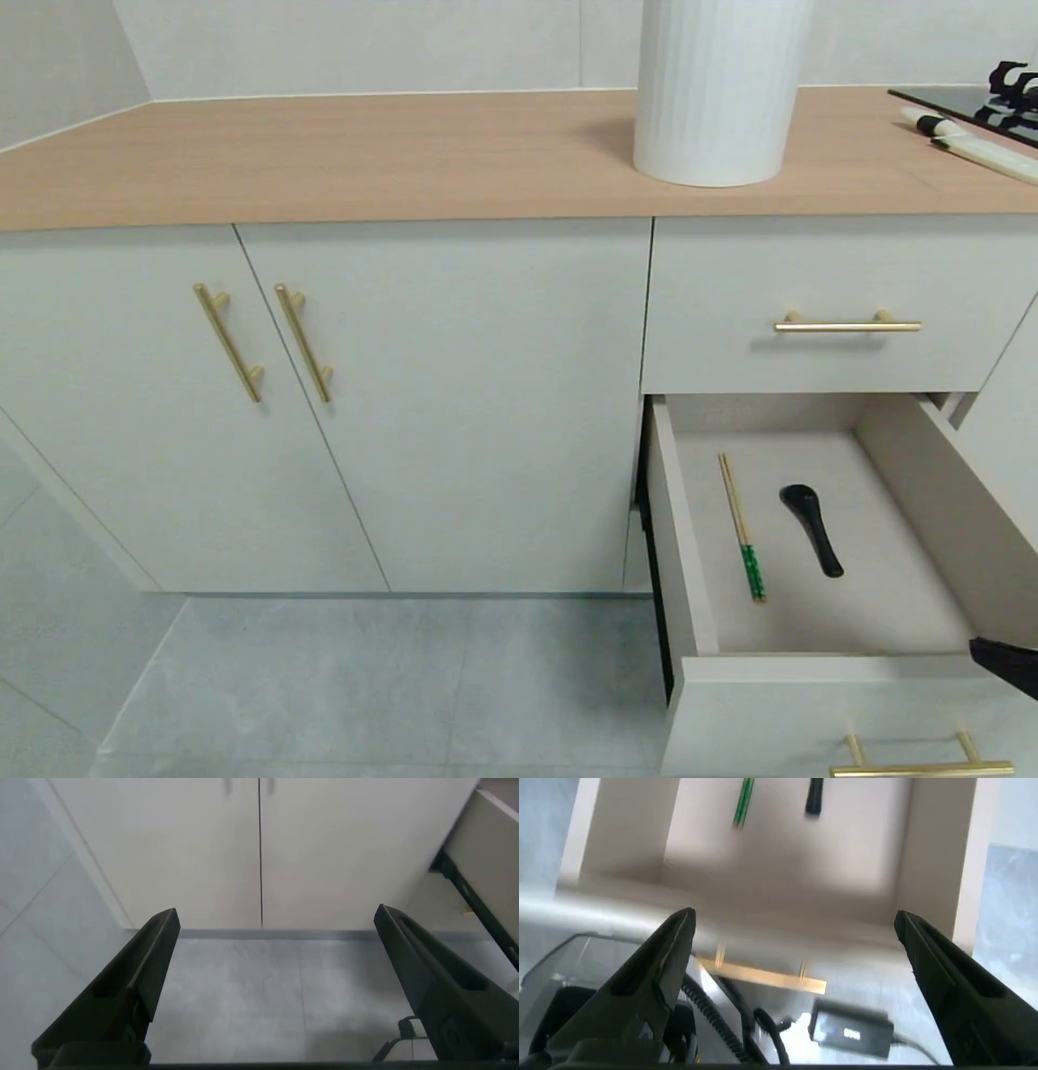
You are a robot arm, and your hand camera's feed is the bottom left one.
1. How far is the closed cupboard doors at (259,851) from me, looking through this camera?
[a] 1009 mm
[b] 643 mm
b
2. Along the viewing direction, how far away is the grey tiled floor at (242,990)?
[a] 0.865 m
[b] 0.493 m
a
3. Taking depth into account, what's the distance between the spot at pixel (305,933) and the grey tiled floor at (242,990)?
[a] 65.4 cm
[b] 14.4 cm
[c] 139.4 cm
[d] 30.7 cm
d
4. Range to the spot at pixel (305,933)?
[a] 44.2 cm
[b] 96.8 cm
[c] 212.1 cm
b
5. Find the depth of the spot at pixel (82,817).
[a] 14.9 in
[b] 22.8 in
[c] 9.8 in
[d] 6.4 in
b
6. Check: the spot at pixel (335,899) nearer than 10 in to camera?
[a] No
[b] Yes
a
